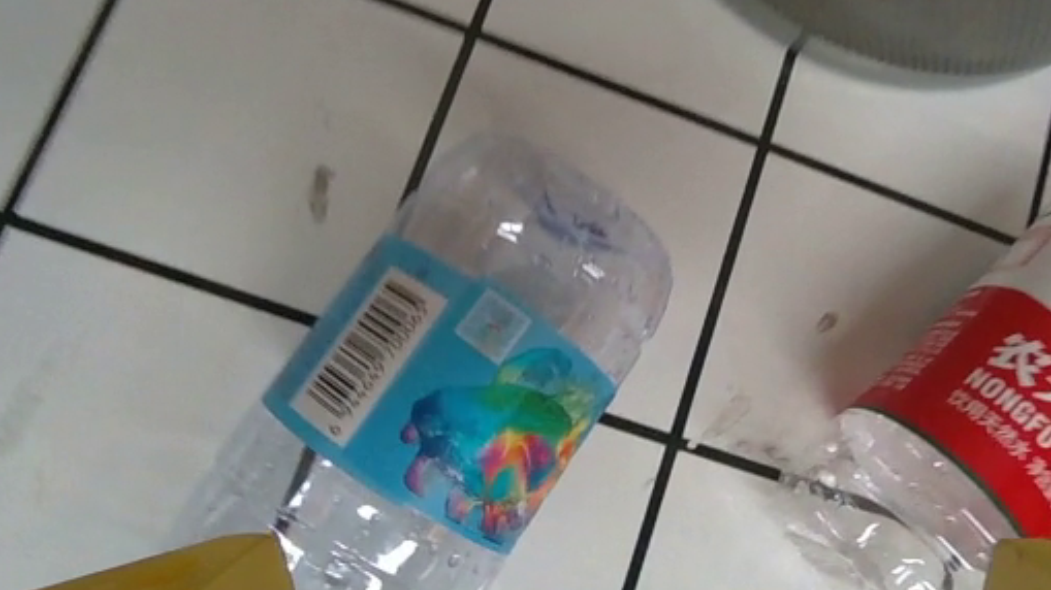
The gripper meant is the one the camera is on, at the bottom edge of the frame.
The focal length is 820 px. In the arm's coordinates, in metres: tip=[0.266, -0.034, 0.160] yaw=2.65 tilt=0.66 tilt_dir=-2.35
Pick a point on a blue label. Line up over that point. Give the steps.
Blue label: pixel (430, 386)
Going straight down, the gripper lands at: (544, 497)
Error right in the image ≈ -0.027 m
Error up in the image ≈ 0.024 m
Image right, in the arm's axes = (cos(yaw), sin(yaw)) = (cos(2.65), sin(2.65)) = (-0.882, 0.472)
Image up, in the arm's axes = (-sin(yaw), cos(yaw)) = (-0.472, -0.882)
Move = error right * image right + error up * image up = -0.027 * (-0.882, 0.472) + 0.024 * (-0.472, -0.882) = (0.012, -0.034) m
Goal = tip + move = (0.266, -0.034) + (0.012, -0.034) = (0.278, -0.068) m
Distance to move = sqrt(0.012^2 + (-0.034)^2) = 0.036 m
Lined up before the move (within 0.02 m)? 0.036 >= 0.02, so no
